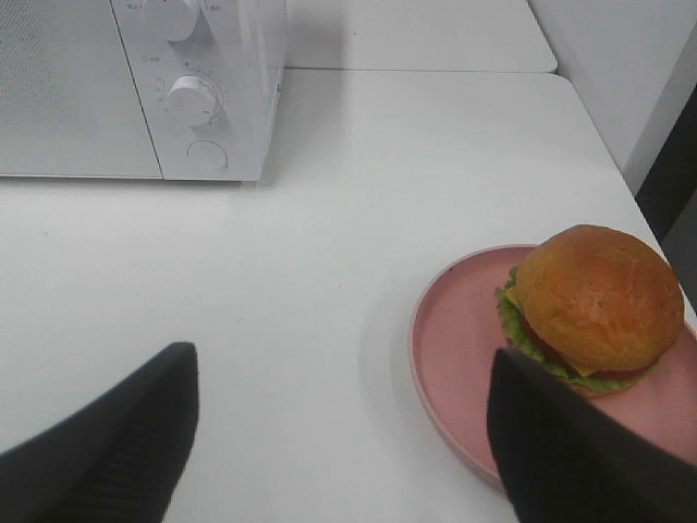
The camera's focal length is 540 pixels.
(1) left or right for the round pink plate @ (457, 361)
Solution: right
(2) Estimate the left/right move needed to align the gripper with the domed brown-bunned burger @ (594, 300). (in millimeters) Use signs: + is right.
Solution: +146
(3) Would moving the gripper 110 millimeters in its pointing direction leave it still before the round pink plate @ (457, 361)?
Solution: Yes.
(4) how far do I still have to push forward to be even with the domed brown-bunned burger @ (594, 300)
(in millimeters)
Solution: 182
